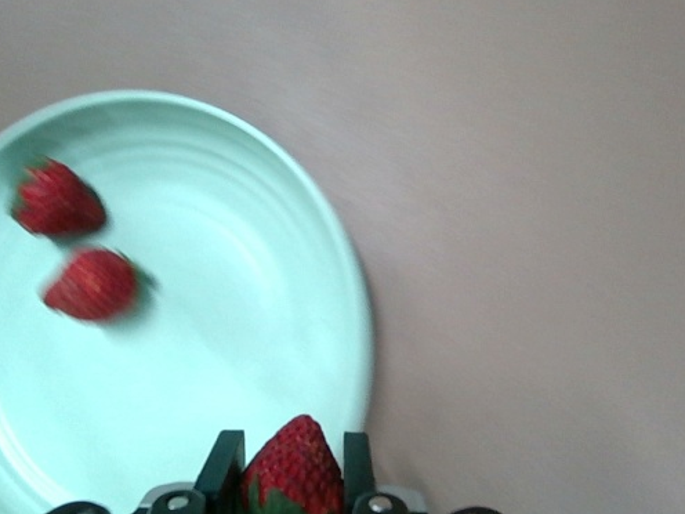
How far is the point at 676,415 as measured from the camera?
0.20 meters

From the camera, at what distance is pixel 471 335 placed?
0.22 metres

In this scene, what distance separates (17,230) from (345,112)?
0.15 metres

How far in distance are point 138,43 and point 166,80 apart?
2.4 cm

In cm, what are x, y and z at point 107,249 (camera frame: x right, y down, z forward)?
(-9.8, -0.3, 22.0)

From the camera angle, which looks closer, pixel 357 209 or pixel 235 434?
pixel 235 434

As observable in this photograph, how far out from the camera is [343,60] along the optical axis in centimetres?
23.6

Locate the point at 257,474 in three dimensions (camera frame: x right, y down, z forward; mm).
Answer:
(-23, 58, 139)

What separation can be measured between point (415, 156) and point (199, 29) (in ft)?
0.38

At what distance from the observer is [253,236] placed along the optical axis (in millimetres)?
226

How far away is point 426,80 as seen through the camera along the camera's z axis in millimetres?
230

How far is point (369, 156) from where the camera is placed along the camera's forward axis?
23.0cm

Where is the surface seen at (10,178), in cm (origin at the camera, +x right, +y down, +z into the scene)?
(-14.5, -3.4, 22.9)

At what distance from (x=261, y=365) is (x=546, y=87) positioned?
0.537 feet

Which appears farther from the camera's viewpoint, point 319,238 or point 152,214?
point 152,214

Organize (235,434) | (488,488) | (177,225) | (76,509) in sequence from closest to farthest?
(76,509), (235,434), (488,488), (177,225)

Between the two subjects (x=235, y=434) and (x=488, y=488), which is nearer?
(x=235, y=434)

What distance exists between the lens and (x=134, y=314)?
9.05 inches

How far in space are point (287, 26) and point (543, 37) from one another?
10.9 centimetres

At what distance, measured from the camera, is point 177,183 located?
23.3 centimetres

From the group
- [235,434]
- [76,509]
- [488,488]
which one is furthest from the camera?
[488,488]

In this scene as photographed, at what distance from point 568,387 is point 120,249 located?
19.6cm

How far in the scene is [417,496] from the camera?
16.1 centimetres
